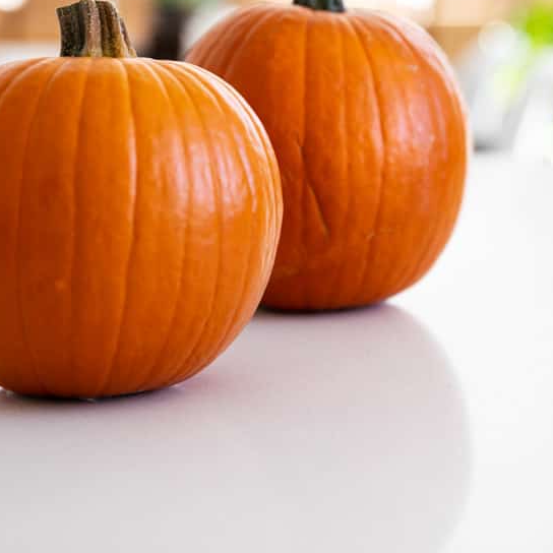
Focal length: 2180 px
How long is the pumpkin stem near (x=94, y=31) at its longest point? No need to be exact.
39 mm.
What depth does the camera see the pumpkin stem near (x=94, y=31) at? No need to be exact.
1044 mm.
What's the actual width across the pumpkin stem near (x=94, y=31)? No need to be exact.
27 mm.
